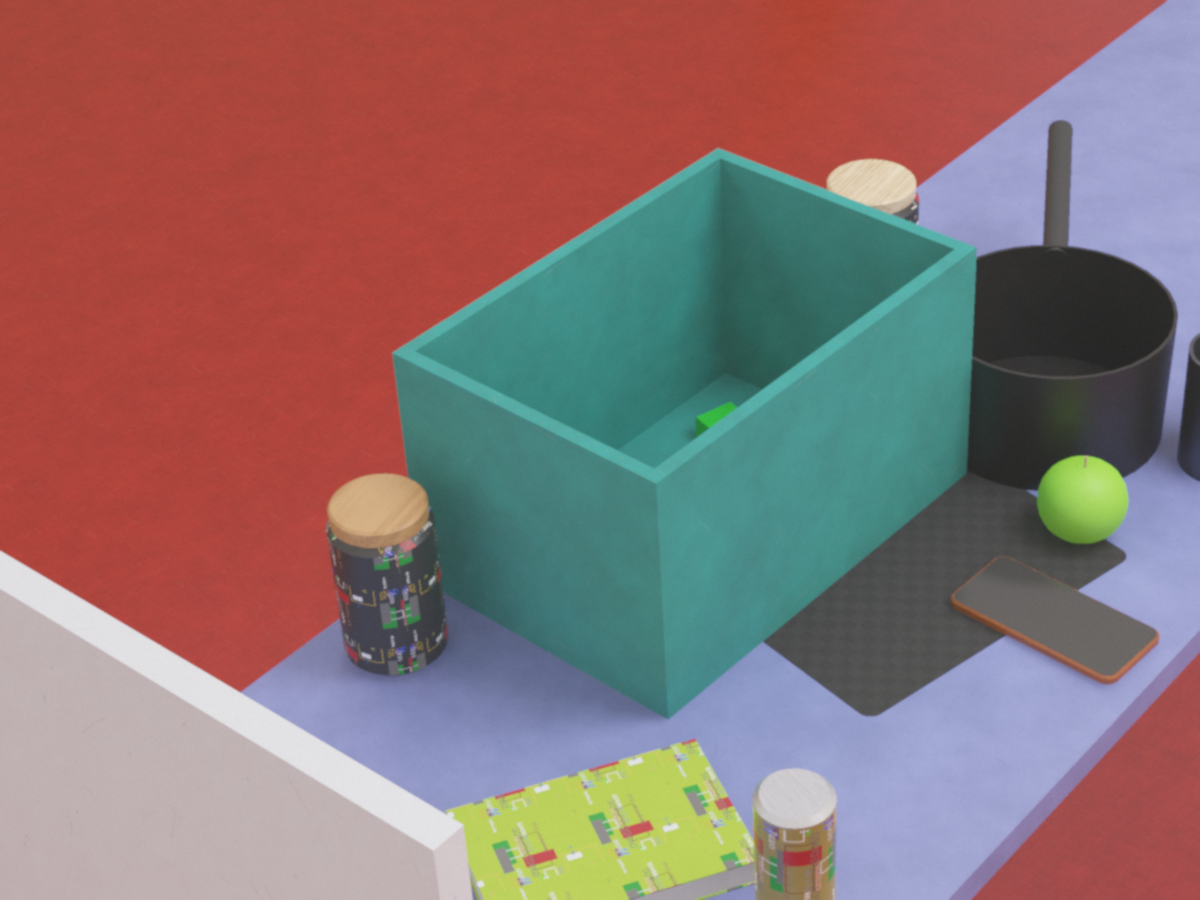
### Please report the distance between the lens and the book at (611, 834). Tell me briefly.
That's 166cm.

### What's nearer the camera in this picture, the jar at (387, 574) or the point at (1118, 745)? Tell me briefly.
The jar at (387, 574), by the look of it.

### Along the viewing direction, how far away is the pot at (1065, 335)? Tell me briefly.
That's 211cm.

### does the phone at (1055, 620) sit further than 100cm away from the lens
Return a boolean.
True

### The point at (332, 605) — depth? Tell me briefly.
327cm.

### Does the gap between the lens and the point at (389, 463) exceed 800cm? Return a boolean.
False

